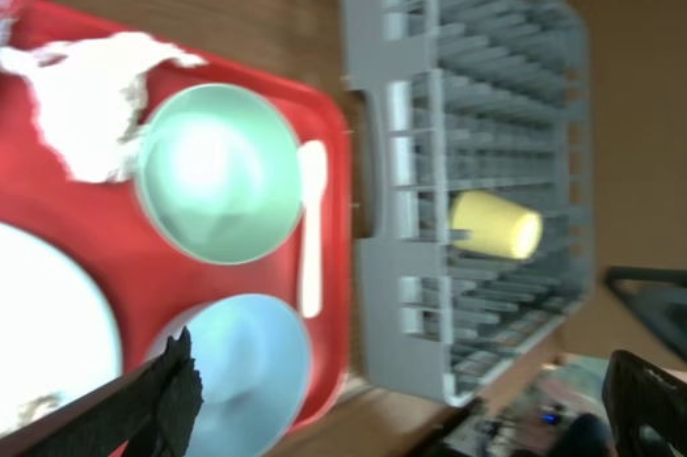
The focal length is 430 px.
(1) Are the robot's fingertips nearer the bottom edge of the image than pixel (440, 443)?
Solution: No.
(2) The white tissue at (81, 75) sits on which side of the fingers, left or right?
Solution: Going by the photo, left.
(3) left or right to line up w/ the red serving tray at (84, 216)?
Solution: Left for the red serving tray.
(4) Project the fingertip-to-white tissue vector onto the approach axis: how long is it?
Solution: Looks like 7 inches.
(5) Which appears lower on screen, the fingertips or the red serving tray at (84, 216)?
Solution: In the shot, the fingertips appear lower than the red serving tray at (84, 216).
